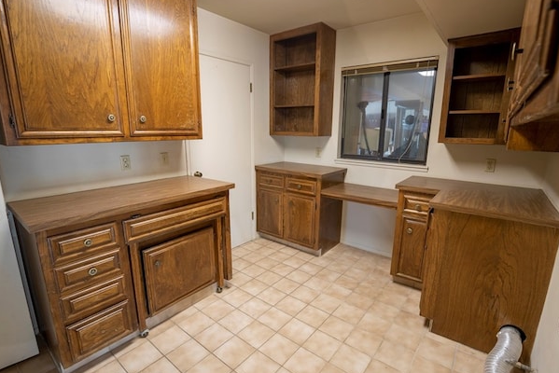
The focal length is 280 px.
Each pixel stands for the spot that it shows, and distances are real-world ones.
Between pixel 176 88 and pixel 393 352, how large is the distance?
231 cm

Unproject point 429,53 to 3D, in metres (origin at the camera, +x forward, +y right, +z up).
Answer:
(2.51, 1.35, 1.19)

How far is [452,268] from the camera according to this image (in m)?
1.76

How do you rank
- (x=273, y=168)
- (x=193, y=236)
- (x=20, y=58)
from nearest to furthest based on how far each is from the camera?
1. (x=20, y=58)
2. (x=193, y=236)
3. (x=273, y=168)

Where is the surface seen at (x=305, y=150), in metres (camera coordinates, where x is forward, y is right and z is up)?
(3.49, 0.33, 0.45)

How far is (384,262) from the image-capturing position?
2902mm

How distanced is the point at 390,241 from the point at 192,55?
2.59 meters

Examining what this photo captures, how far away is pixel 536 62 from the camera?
1.90 feet

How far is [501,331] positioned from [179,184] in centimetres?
229

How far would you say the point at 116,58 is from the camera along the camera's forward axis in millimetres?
1702

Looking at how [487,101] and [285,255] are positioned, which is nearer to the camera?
[487,101]

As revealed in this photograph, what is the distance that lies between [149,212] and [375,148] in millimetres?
2327

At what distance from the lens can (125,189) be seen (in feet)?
6.49

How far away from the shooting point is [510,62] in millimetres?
1990

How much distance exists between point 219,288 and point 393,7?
9.30 feet

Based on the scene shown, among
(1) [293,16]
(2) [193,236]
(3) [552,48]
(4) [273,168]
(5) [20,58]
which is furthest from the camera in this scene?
(4) [273,168]

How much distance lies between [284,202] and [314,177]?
52cm

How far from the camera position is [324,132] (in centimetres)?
310

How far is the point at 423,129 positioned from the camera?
2.70 meters

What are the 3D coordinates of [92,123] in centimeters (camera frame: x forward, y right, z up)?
(166, -112, 38)

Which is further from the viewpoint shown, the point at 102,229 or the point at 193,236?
the point at 193,236

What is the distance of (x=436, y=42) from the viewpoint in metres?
2.47

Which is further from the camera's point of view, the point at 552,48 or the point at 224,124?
the point at 224,124
